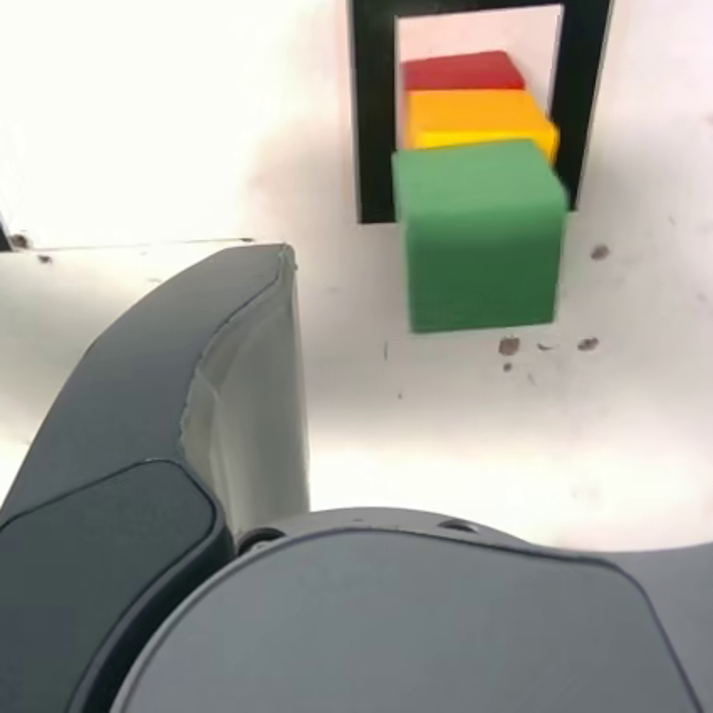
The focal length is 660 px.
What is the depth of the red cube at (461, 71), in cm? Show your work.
Real span: about 4.1 cm
Edges: (403, 73), (519, 70)
Span in the image = sqrt((519 - 403)^2 + (73 - 70)^2) = 116 px
Depth = focal length * real span / span in the image = 660 * 4.1 / 116 = 23.3 cm
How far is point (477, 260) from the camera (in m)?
0.172
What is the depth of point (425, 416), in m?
0.372
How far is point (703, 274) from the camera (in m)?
0.306
